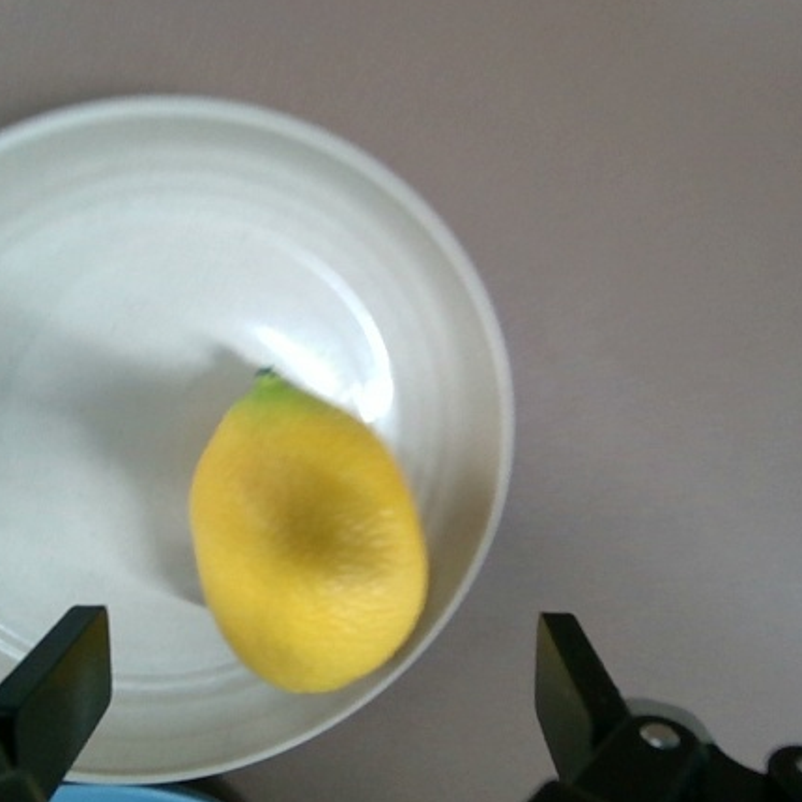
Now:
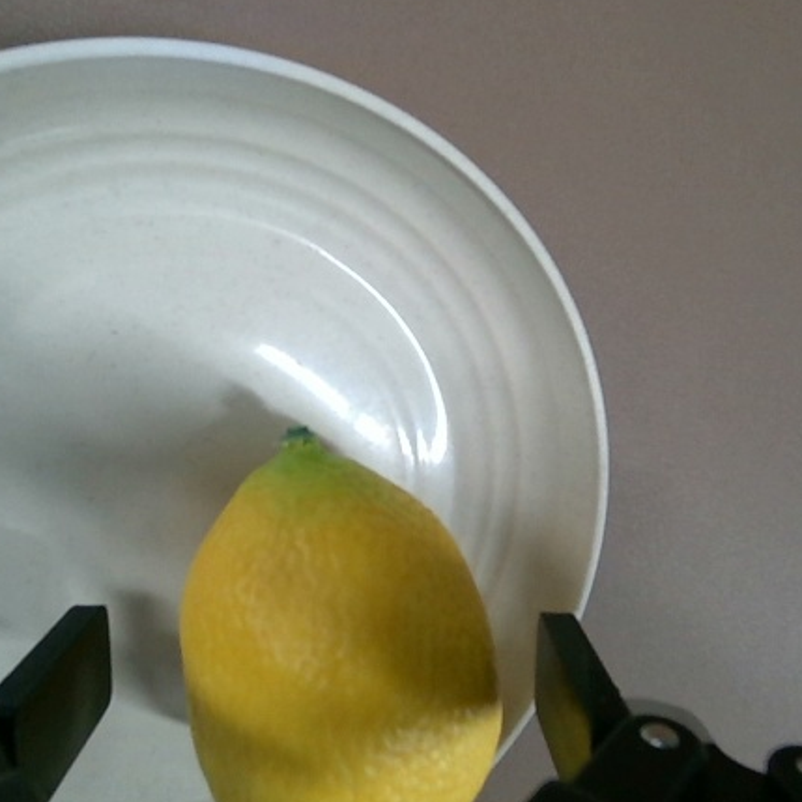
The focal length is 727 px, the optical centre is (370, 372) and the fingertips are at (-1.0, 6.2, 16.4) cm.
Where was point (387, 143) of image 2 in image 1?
[320, 160]
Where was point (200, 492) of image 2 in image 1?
[201, 422]
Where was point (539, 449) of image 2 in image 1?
[458, 383]
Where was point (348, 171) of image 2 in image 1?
[294, 181]
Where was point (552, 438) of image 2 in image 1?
[467, 374]
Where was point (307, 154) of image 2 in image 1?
[262, 171]
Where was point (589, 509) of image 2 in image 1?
[497, 426]
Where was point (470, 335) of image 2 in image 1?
[398, 299]
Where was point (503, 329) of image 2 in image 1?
[422, 293]
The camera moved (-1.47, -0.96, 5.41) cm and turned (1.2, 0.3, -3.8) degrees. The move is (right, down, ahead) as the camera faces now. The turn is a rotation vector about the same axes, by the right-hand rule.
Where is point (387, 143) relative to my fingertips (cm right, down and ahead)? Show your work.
Same point in image 1: (320, 160)
Lens distortion: small
With the camera's turn undone = (320, 160) rotated by (-1.2, -0.3, 3.8) degrees = (330, 173)
Shift in x = 330 - 387 = -57 px
Pixels from centre = 330 - 370 = -40 px
Depth = (focal length * move right - pixels from centre * move ahead) / shift = (727 * (-1.47) - (-40) * 5.41) / (-57) = (-1068.69 - (-216.4)) / (-57) = -852.29 / (-57) = 15.0 cm
Right of the camera = (x - centre x) * depth / focal length = (387 - 370) * 15.0 / 727 = 0.4 cm
Down from the camera = (y - centre y) * depth / focal length = (143 - 372) * 15.0 / 727 = -4.7 cm
Offset = (right, down, depth) - fingertips = (0.4, -4.7, 15.0) - (-1.0, 6.2, 16.4) = (1.4, -10.9, -1.4) cm
If I closed now, would that point be between the fingertips? no
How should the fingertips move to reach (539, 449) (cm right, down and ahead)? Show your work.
Same point in image 1: (458, 383)
Lens distortion: small
With the camera's turn undone = (458, 383) rotated by (-1.2, -0.3, 3.8) degrees = (453, 404)
Shift in x = 453 - 539 = -86 px
Pixels from centre = 453 - 370 = 83 px
Depth = (focal length * move right - pixels from centre * move ahead) / shift = (727 * (-1.47) - 83 * 5.41) / (-86) = (-1068.69 - 449.03) / (-86) = -1517.72 / (-86) = 17.6 cm
Right of the camera = (x - centre x) * depth / focal length = (539 - 370) * 17.6 / 727 = 4.1 cm
Down from the camera = (y - centre y) * depth / focal length = (449 - 372) * 17.6 / 727 = 1.9 cm
Offset = (right, down, depth) - fingertips = (4.1, 1.9, 17.6) - (-1.0, 6.2, 16.4) = (5.1, -4.3, 1.2) cm
If I closed now, would that point be between the fingertips? no
